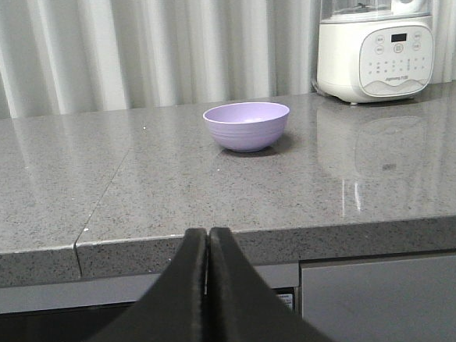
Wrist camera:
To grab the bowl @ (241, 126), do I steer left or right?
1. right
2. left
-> 1
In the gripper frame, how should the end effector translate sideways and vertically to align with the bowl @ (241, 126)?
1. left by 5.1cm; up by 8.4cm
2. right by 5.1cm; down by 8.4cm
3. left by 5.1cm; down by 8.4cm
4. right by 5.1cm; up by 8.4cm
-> 2
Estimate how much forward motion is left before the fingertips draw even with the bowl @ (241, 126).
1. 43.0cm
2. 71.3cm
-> 1
